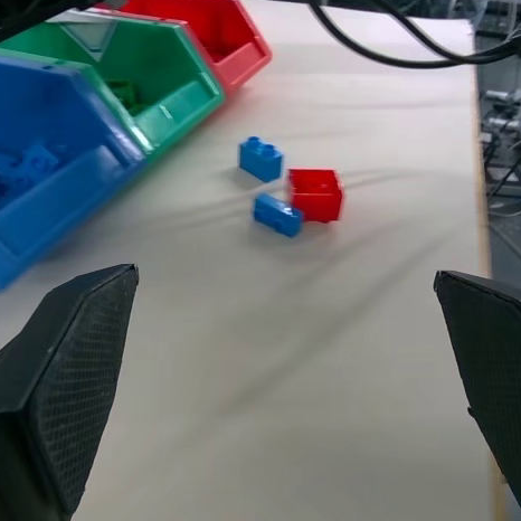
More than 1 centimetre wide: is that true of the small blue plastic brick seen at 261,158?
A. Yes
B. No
A. Yes
